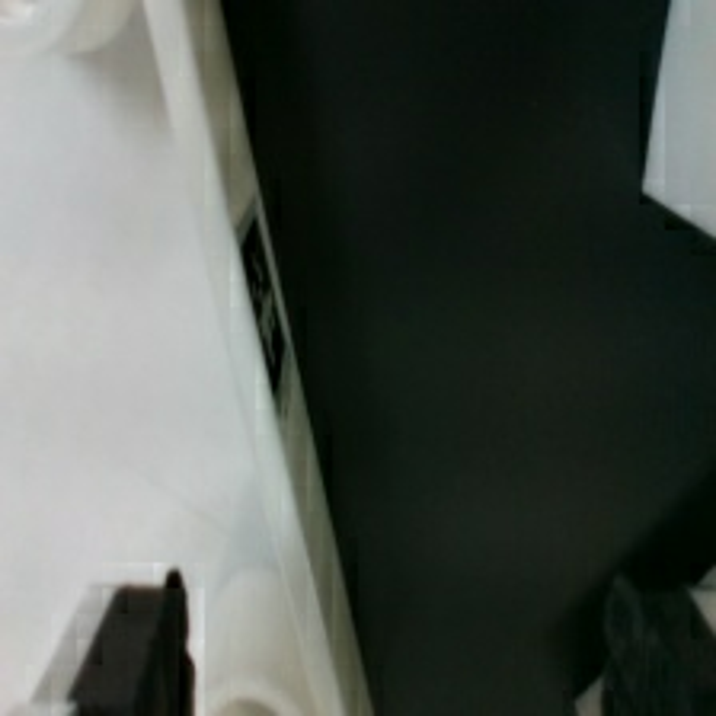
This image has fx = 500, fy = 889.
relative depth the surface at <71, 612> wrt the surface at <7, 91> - 2.9 centimeters
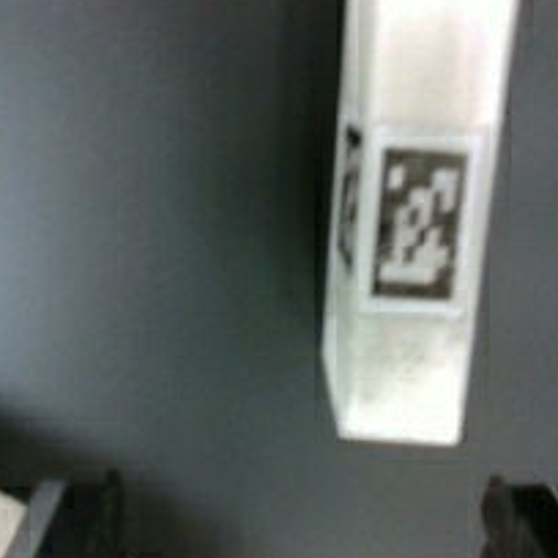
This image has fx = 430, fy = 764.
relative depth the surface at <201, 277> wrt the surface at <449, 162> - 3.2 centimeters
